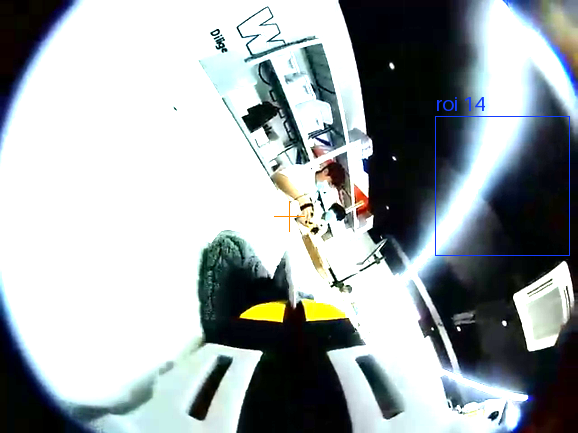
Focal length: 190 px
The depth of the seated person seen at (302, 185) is 1666 millimeters.
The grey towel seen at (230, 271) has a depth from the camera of 127 millimeters.
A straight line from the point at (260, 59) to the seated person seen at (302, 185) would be 1412 millimeters long.
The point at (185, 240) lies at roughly 129 millimeters from the camera.
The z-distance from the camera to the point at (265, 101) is 2512 millimeters.
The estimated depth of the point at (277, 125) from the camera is 2945 millimeters.
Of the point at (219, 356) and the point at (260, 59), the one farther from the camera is the point at (260, 59).
